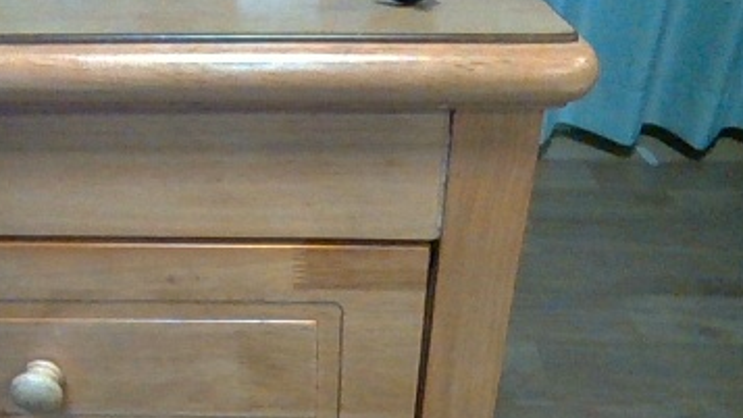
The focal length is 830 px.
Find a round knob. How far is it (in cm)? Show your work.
Pixel: (38, 389)
Edges: (37, 360), (37, 414)
Apparent size = 414 − 360 = 54 px
True size ≈ 2.7 cm
Depth = focal length × true size ÷ apparent size = 830 × 2.7 ÷ 54 = 41.5 cm
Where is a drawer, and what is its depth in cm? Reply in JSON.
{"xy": [263, 362], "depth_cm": 41.1}
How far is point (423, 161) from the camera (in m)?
0.351
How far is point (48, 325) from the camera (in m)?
0.404
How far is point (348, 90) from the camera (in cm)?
32.4
